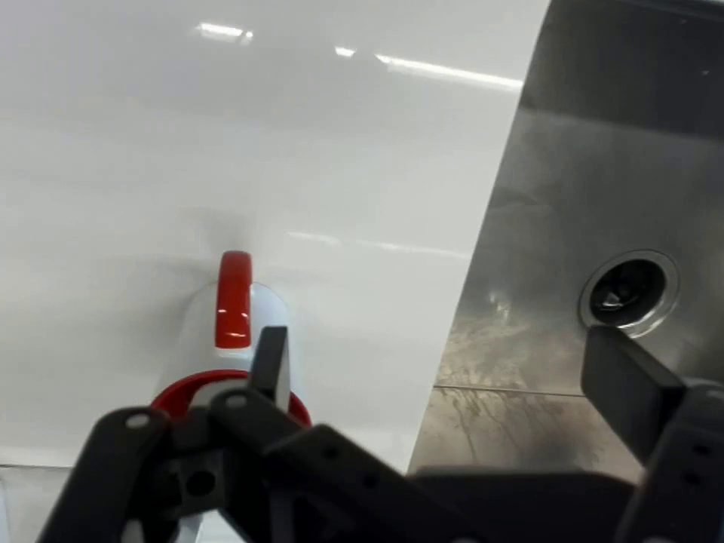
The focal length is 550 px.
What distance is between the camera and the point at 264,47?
303 millimetres

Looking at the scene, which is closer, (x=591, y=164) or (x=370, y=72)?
(x=370, y=72)

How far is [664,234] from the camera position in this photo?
1.983 ft

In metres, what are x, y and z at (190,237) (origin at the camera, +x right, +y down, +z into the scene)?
(-0.110, -0.021, 0.349)

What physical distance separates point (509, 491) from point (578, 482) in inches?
0.49

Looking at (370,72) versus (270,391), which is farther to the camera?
(370,72)

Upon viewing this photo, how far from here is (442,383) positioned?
0.650 metres

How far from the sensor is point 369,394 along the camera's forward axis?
426 mm

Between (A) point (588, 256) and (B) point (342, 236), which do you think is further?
(A) point (588, 256)

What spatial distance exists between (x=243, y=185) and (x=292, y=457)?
26.9 cm

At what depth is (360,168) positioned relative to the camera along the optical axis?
343 mm

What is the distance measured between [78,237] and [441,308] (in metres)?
0.247

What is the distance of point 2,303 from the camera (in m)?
0.354

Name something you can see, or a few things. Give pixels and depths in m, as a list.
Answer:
- red handle (234, 301): 0.266 m

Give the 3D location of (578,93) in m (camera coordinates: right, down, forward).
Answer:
(0.196, -0.163, 0.516)

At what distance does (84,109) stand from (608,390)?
29.7 centimetres

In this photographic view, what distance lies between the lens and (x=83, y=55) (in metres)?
0.292

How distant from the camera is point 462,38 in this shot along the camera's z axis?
1.034 feet
